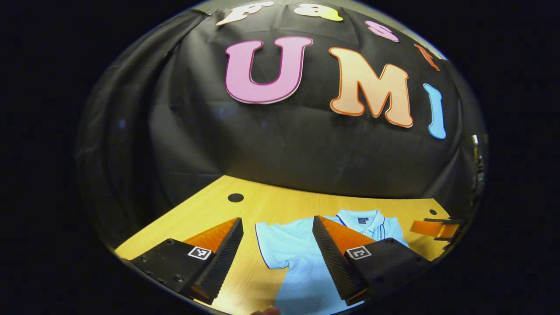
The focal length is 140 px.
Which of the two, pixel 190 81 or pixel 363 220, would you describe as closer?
pixel 363 220

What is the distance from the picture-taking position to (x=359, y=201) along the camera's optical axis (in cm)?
41.8

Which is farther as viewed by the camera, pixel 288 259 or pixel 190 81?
pixel 190 81

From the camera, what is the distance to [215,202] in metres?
0.363

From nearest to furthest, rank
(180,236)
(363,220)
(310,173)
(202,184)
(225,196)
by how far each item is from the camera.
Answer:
(180,236) → (363,220) → (225,196) → (310,173) → (202,184)

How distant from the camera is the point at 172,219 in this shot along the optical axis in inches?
9.70

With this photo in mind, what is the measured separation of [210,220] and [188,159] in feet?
1.094

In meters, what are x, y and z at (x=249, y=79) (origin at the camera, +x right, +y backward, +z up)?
(-0.097, -0.374, 0.290)

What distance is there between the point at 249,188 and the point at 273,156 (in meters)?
0.150

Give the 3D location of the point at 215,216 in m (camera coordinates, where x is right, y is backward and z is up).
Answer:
(-0.167, -0.306, -0.168)

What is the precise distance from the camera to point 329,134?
1.293ft

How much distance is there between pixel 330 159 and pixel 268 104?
0.271 metres

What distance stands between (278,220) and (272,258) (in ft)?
0.421

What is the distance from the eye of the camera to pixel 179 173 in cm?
51.0

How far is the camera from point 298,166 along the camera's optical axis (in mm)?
448

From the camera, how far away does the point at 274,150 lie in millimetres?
442

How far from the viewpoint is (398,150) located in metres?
0.362

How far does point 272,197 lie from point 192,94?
53.8 centimetres

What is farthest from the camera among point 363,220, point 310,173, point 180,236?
point 310,173

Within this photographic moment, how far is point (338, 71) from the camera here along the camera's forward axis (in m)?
0.325

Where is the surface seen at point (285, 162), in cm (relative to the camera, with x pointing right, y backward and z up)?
(1.8, -45.0, -1.1)

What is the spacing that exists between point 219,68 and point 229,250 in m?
0.580

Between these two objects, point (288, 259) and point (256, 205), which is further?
point (256, 205)
